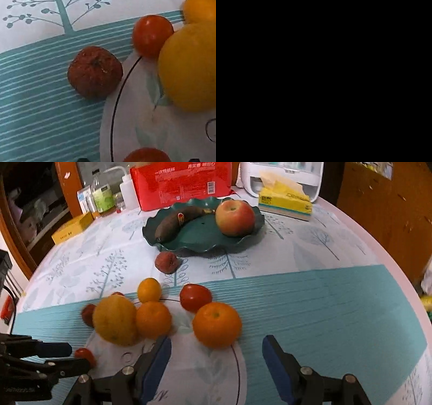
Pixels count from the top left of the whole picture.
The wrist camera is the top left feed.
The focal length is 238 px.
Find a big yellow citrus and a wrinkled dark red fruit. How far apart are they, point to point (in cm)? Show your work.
Big yellow citrus: at (200, 68), depth ≈ 11.5 cm
Wrinkled dark red fruit: at (95, 72), depth ≈ 12.6 cm
Offset in the image plane ≈ 5.4 cm
Depth offset = 12.6 - 11.5 = 1.1 cm
Straight-line distance = sqrt(offset in the image plane^2 + depth offset^2) = sqrt(5.4^2 + 1.1^2) = 5.5 cm
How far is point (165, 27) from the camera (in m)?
0.148
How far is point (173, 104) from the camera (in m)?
0.157
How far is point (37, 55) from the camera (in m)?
0.148
